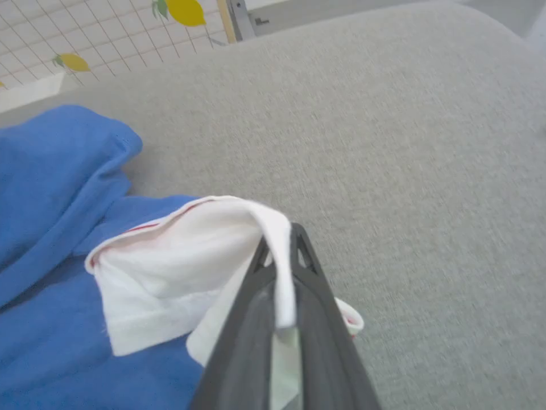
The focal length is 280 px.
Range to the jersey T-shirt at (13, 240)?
16.8 cm
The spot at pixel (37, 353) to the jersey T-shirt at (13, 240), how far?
6.9 cm
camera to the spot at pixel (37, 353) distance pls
15.9 cm
